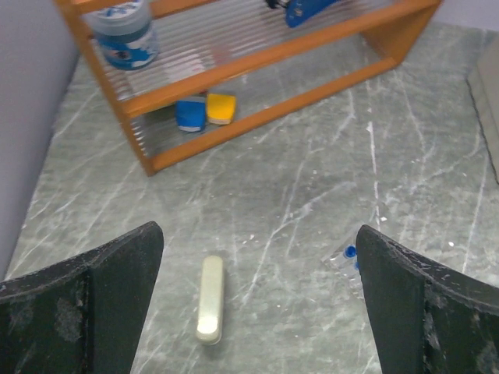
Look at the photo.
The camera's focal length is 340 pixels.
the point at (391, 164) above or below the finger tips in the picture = above
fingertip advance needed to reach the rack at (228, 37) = 32.4 cm
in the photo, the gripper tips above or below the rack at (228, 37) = below
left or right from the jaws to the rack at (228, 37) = left
